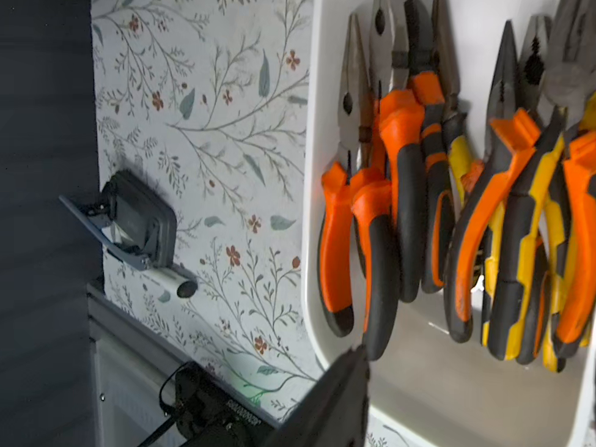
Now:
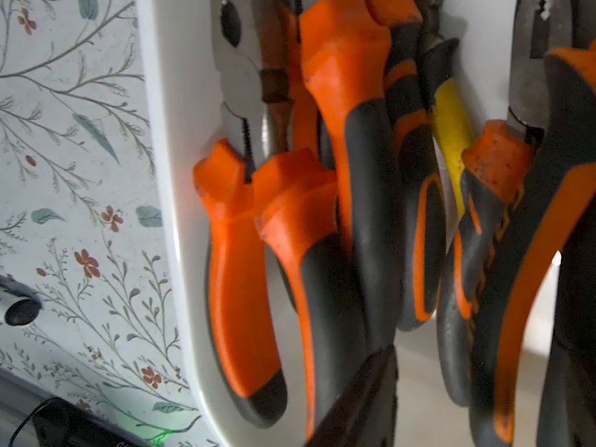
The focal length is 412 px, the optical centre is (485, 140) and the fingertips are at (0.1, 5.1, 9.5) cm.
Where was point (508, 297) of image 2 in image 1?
[464, 242]
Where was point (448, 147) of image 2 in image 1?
[456, 174]
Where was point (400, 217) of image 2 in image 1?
[425, 210]
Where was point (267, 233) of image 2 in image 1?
[354, 208]
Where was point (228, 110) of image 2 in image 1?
[341, 146]
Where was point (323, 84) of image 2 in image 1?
[388, 134]
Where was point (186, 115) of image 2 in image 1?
[321, 149]
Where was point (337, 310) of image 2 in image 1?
[386, 254]
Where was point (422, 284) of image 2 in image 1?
[437, 259]
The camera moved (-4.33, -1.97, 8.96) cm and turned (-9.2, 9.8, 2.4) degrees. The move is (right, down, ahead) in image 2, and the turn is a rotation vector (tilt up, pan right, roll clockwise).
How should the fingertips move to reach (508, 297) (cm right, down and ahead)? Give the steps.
Same point in image 1: (464, 242)
Lens distortion: small
With the camera's turn undone = (464, 242) rotated by (9.2, -9.8, -2.4) degrees = (396, 178)
Shift in y = 178 - 297 = -119 px
Pixels from centre = 178 - 140 = 38 px
Depth = (focal length * move down - pixels from centre * move ahead) / shift = (412 * (-1.97) - 38 * 8.96) / (-119) = (-811.64 - 340.48) / (-119) = -1152.12 / (-119) = 9.7 cm
Right of the camera ~ 0.5 cm
Down from the camera ~ 3.4 cm
From the fingertips = (right, down, depth) - fingertips = (0.5, 3.4, 9.7) - (0.1, 5.1, 9.5) = (0.4, -1.7, 0.2) cm
Between the fingers? maybe
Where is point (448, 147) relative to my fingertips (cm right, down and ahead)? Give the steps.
Same point in image 1: (456, 174)
Lens distortion: small
With the camera's turn undone = (456, 174) rotated by (9.2, -9.8, -2.4) degrees = (384, 110)
Shift in x = 384 - 448 = -64 px
Pixels from centre = 384 - 485 = -101 px
Depth = (focal length * move right - pixels from centre * move ahead) / shift = (412 * (-4.33) - (-101) * 8.96) / (-64) = (-1783.96 - (-904.96)) / (-64) = -879 / (-64) = 13.7 cm
Right of the camera = (x - centre x) * depth / focal length = (448 - 485) * 13.7 / 412 = -1.2 cm
Down from the camera = (y - centre y) * depth / focal length = (147 - 140) * 13.7 / 412 = 0.2 cm
From the fingertips = (right, down, depth) - fingertips = (-1.2, 0.2, 13.7) - (0.1, 5.1, 9.5) = (-1.3, -4.9, 4.2) cm
Between the fingers? no
